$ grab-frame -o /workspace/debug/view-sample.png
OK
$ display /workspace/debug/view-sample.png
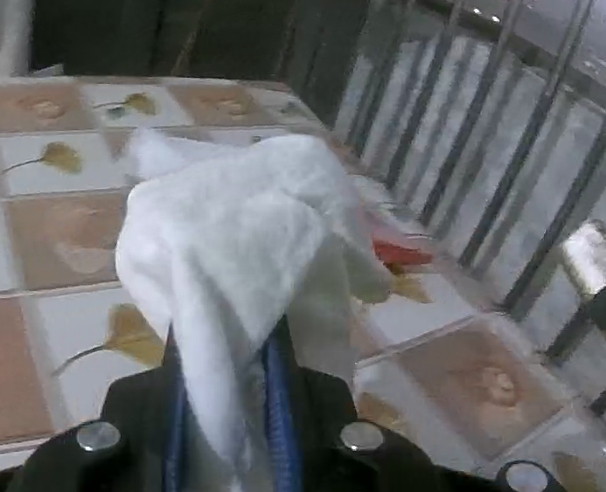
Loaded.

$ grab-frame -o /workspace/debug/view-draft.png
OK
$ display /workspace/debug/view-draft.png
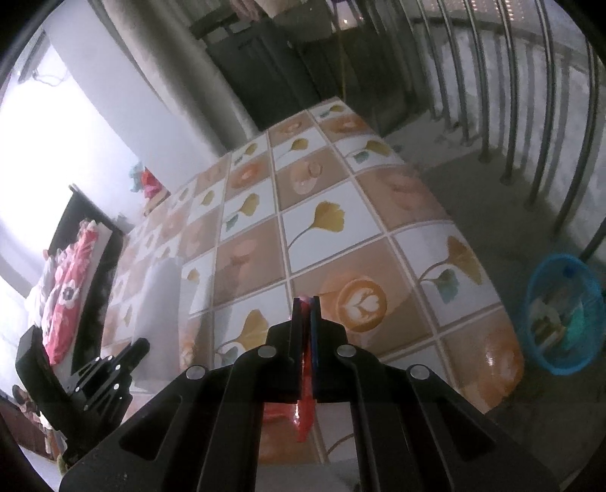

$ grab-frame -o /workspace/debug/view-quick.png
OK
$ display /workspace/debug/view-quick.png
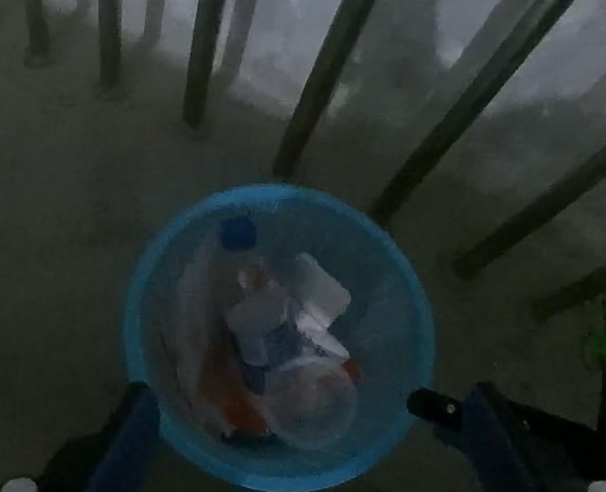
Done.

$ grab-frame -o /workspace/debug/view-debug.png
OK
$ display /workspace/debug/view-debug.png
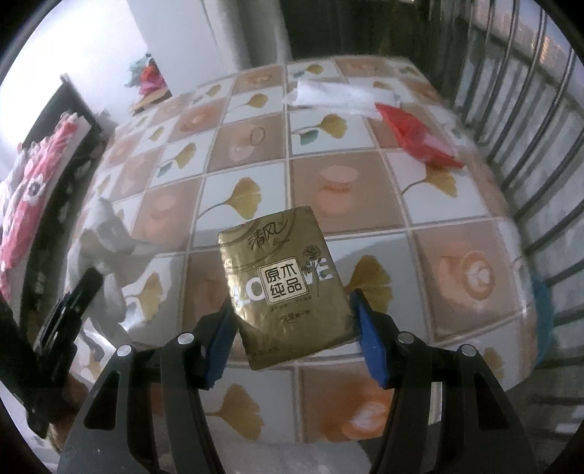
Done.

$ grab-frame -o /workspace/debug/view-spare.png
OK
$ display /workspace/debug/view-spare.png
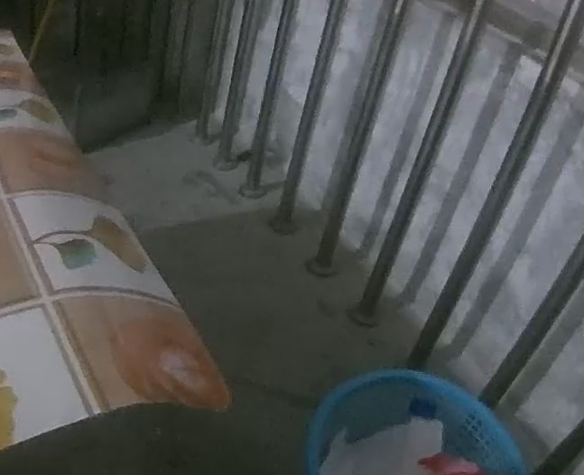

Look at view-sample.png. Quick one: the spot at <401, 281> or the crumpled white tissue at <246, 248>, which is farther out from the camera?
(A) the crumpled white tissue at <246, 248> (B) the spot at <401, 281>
(B) the spot at <401, 281>
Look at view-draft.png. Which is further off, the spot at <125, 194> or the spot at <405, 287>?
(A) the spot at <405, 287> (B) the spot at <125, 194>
(B) the spot at <125, 194>
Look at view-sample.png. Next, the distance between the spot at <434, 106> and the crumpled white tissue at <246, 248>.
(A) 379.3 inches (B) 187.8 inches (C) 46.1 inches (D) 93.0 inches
(C) 46.1 inches
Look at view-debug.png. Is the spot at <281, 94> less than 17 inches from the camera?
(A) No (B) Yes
(B) Yes
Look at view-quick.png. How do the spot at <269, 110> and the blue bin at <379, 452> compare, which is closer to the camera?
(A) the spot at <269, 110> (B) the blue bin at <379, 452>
(B) the blue bin at <379, 452>
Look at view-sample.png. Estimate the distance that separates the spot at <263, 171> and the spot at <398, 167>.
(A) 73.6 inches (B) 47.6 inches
(B) 47.6 inches
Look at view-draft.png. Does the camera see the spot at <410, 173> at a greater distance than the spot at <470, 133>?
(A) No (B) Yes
(A) No
